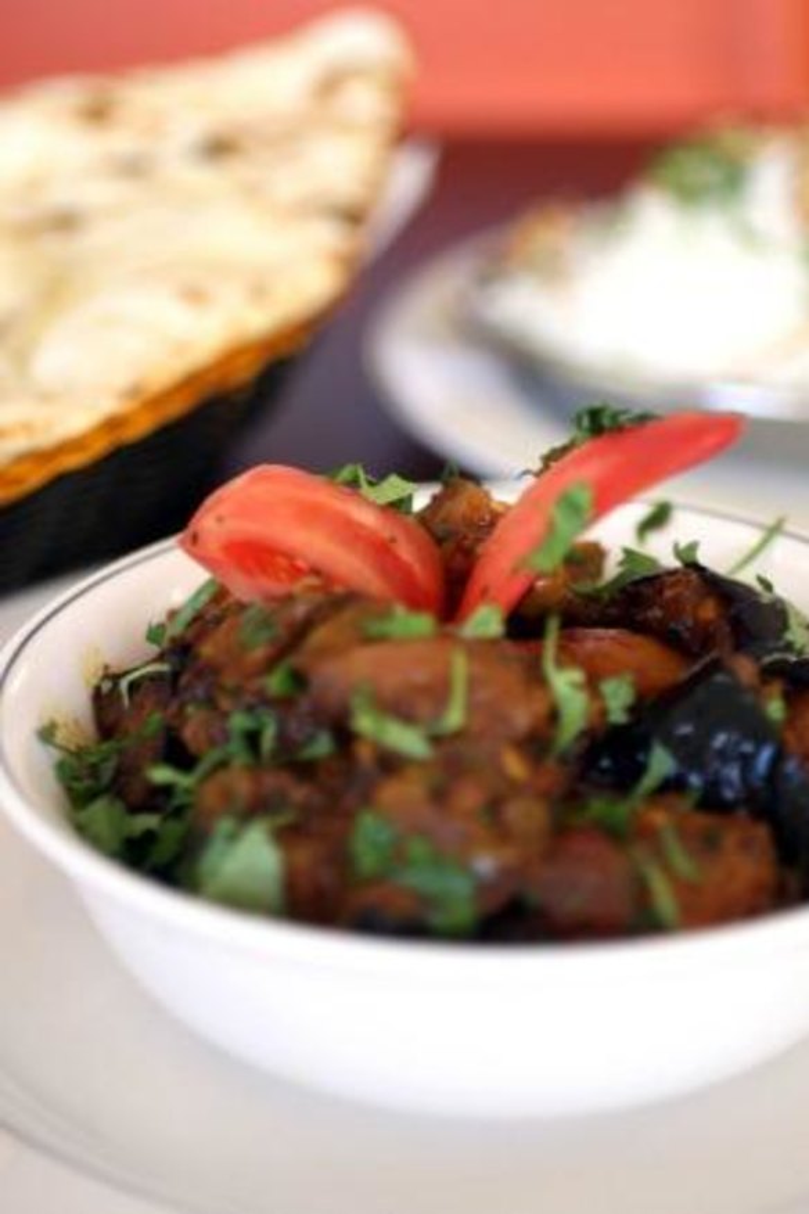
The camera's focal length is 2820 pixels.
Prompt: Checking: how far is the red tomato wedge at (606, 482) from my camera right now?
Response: 45.6 cm.

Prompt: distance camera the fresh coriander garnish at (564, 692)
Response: 44.0 cm.

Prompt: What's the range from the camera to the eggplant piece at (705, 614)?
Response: 48.3 cm.

